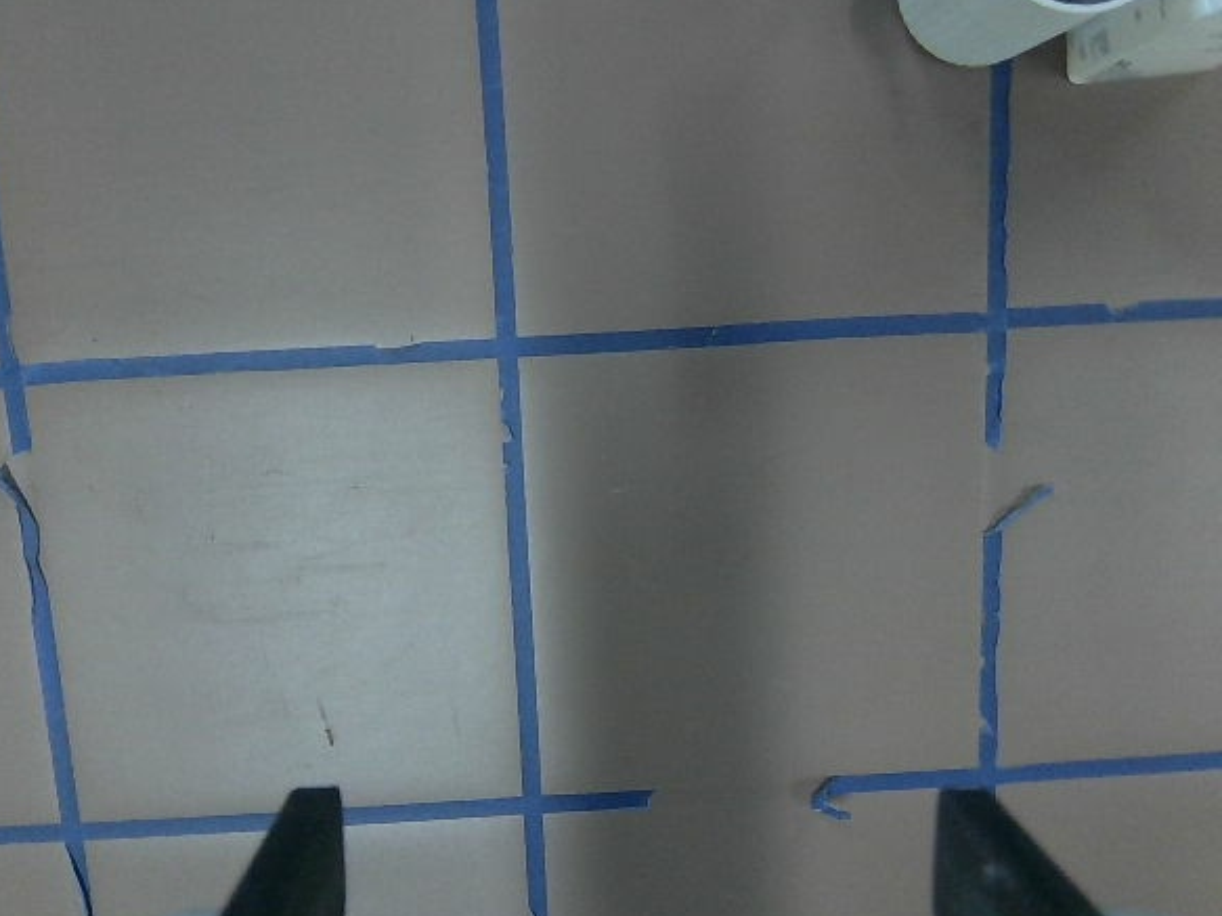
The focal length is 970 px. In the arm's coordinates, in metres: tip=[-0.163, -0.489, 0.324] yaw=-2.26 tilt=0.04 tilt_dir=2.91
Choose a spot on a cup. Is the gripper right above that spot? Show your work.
Cup: at (1023, 7)
Where the gripper would land: (570, 484)
Error right in the picture: about 0.174 m
Error up in the picture: about 0.201 m
Picture right, in the arm's axes = (cos(yaw), sin(yaw)) = (cos(-2.26), sin(-2.26)) = (-0.636, -0.772)
Picture up, in the arm's axes = (-sin(yaw), cos(yaw)) = (0.772, -0.636)
Move = error right * picture right + error up * picture up = 0.174 * (-0.636, -0.772) + 0.201 * (0.772, -0.636) = (0.045, -0.262) m
Target = tip + move = (-0.163, -0.489) + (0.045, -0.262) = (-0.118, -0.751) m
Distance to move = sqrt(0.045^2 + (-0.262)^2) = 0.266 m
Lined up (within 0.02 m)? 0.266 >= 0.02, so no
